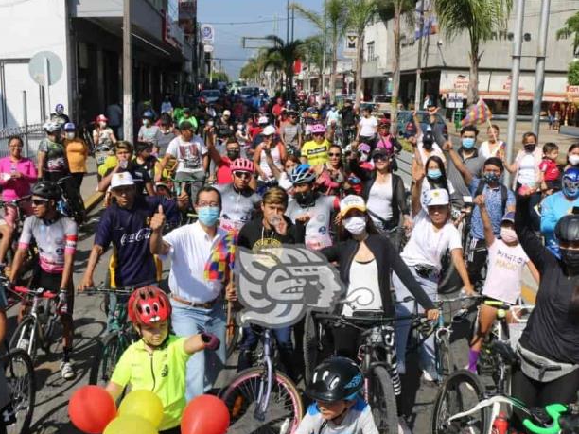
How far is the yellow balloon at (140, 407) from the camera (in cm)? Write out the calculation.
Endpoints: (121, 401), (163, 416)
Physical size ≈ 23.7 cm
Size in pixels = √((163 − 121)² + (416 − 401)²) = 45 px
Focal length ≈ 710 px
Depth = focal length × physical size ÷ size in pixels = 710 × 23.7 ÷ 45 = 373.9 cm
